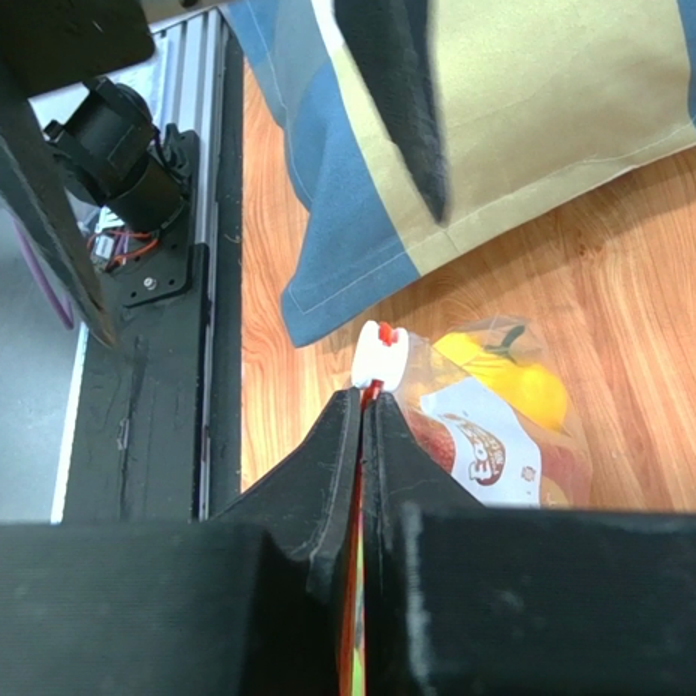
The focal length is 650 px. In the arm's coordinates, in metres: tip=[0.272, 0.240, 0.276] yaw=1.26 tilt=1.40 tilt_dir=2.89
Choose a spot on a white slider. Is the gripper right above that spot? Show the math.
White slider: pixel (378, 351)
Going straight down, the gripper lands at: (507, 578)
Gap right in the picture ≈ 0.008 m (as if seen from straight overhead; perspective puts the point's pixel left of the landing spot)
Gap up in the picture ≈ 0.010 m
Picture right, in the arm's axes = (cos(yaw), sin(yaw)) = (cos(1.26), sin(1.26)) = (0.306, 0.952)
Picture up, in the arm's axes = (-sin(yaw), cos(yaw)) = (-0.952, 0.306)
Move = gap right · picture right + gap up · picture up = 0.008 · (0.306, 0.952) + 0.010 · (-0.952, 0.306) = (-0.007, 0.011) m
Goal = tip + move = (0.272, 0.240) + (-0.007, 0.011) = (0.265, 0.251) m
Length of the move = √((-0.007)² + 0.011²) = 0.013 m
Lined up (within 0.02 m)? 0.013 < 0.02, so yes
